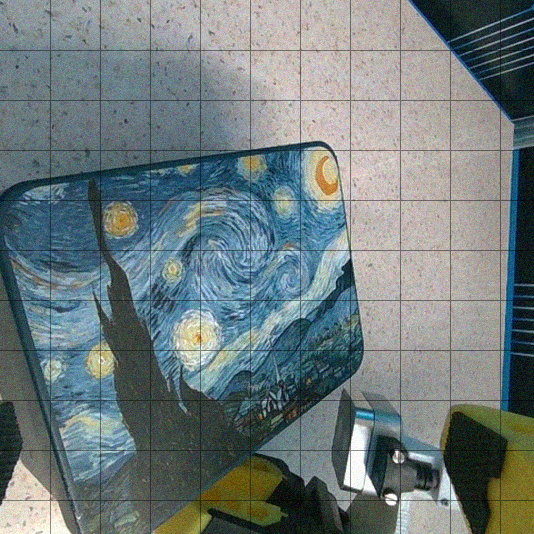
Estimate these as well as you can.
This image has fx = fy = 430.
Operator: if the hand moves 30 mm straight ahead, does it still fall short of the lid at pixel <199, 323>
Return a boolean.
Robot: True
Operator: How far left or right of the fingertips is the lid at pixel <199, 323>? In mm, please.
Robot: 11 mm to the left
